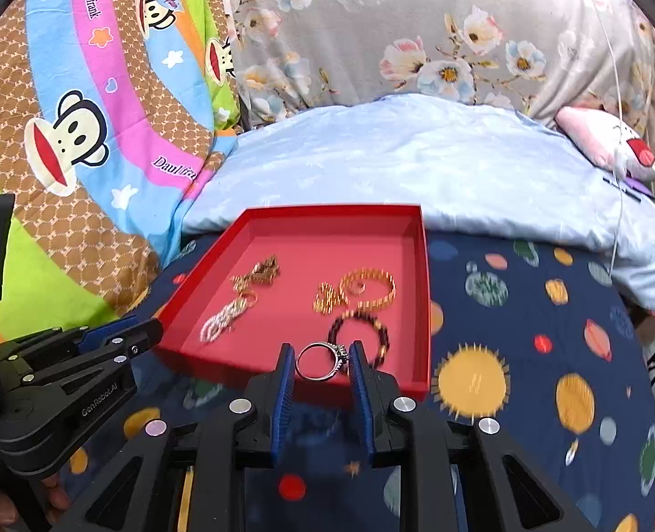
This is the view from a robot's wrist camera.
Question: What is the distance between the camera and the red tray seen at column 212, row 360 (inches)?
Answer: Roughly 7.4 inches

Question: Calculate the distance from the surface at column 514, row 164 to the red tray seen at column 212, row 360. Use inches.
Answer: Roughly 25.4 inches

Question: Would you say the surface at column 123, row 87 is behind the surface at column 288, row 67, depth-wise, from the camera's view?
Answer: No

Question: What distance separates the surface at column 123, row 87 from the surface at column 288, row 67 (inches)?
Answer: Roughly 26.6 inches

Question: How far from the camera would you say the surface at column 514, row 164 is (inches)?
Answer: Roughly 19.1 inches

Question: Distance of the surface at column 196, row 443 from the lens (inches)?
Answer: Roughly 2.3 inches

